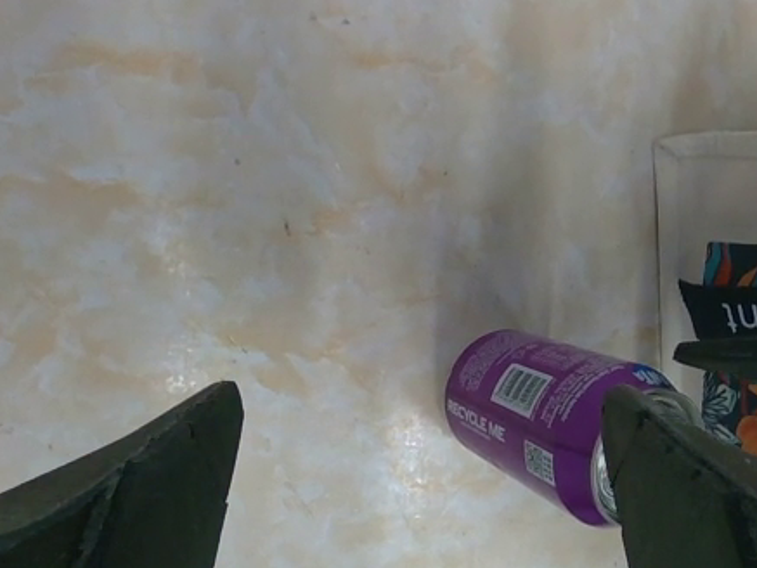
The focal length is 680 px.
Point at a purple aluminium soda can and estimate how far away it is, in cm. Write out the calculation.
Pixel: (525, 393)
Edges: (520, 480), (600, 356)
Size in pixels = √((600 - 520)² + (480 - 356)²) = 148 px
Real size ≈ 5.9 cm
Depth = focal length × real size / size in pixels = 680 × 5.9 / 148 = 27.1 cm
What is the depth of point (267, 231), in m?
0.288
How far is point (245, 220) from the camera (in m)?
0.284
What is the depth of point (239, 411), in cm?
15.7
